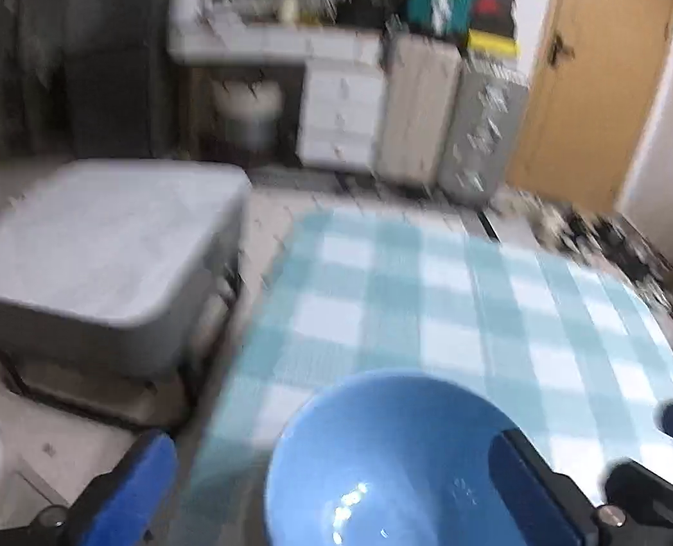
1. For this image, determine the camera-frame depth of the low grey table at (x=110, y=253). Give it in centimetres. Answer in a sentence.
The camera sees the low grey table at (x=110, y=253) at a depth of 62.9 cm.
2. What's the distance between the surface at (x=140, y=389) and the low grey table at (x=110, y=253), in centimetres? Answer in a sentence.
The actual distance between the surface at (x=140, y=389) and the low grey table at (x=110, y=253) is close to 34.3 cm.
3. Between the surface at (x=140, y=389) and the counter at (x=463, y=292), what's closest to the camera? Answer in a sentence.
From the camera's viewpoint, the closer of the surface at (x=140, y=389) and the counter at (x=463, y=292) is the counter at (x=463, y=292).
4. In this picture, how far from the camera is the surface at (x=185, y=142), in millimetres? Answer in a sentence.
The estimated depth of the surface at (x=185, y=142) from the camera is 1891 mm.
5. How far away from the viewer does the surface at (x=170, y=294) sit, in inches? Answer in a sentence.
The distance between the lens and the surface at (x=170, y=294) is 22.3 in.
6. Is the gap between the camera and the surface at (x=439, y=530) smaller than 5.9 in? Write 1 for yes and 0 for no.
0
